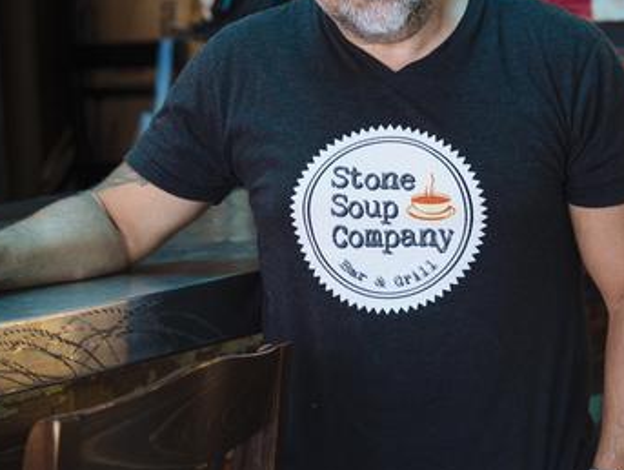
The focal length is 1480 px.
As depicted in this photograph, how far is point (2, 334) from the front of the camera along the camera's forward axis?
5.15 feet

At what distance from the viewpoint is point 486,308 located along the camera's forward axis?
1.77 m

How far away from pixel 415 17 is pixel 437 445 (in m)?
0.52

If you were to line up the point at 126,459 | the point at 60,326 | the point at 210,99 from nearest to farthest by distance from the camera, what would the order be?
1. the point at 126,459
2. the point at 60,326
3. the point at 210,99

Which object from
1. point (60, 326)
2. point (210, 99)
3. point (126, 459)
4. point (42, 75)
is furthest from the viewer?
point (42, 75)

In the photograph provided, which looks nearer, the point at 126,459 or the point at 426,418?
the point at 126,459

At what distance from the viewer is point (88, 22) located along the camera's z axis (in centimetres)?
628

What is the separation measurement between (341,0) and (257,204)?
280mm

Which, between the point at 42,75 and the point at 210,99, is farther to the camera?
the point at 42,75

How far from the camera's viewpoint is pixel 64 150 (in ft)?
20.3

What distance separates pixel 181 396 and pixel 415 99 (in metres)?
0.62

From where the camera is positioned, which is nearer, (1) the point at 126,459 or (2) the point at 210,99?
(1) the point at 126,459

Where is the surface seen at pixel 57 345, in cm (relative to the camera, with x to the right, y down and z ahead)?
(-28, 12, 163)

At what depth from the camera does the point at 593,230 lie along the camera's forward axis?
1.80 m

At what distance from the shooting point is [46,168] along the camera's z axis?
600cm

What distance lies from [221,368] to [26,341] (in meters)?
0.31

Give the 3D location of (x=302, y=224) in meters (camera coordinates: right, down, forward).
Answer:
(-0.01, -0.01, 1.83)

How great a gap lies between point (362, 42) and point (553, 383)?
0.48 meters

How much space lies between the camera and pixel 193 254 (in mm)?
2171

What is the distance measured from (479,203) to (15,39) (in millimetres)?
4113

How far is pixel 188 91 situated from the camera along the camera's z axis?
6.40ft

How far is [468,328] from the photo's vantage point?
5.82ft

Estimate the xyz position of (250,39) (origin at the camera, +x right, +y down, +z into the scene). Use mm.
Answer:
(-81, -256, 1935)
